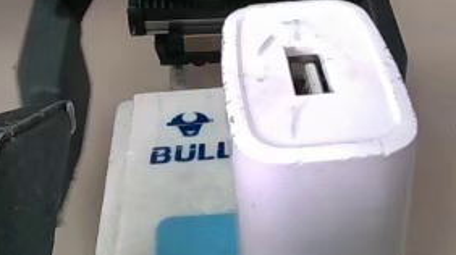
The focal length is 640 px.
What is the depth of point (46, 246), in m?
0.09
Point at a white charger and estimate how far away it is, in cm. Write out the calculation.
Location: (324, 128)
Edge pixels: (238, 199), (409, 185)
Span in pixels = sqrt((409 - 238)^2 + (199 - 185)^2) = 172 px
Actual span ≈ 2.5 cm
Depth = focal length * actual span / span in pixels = 640 * 2.5 / 172 = 9.3 cm
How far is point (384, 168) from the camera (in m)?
0.09
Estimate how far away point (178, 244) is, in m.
0.13
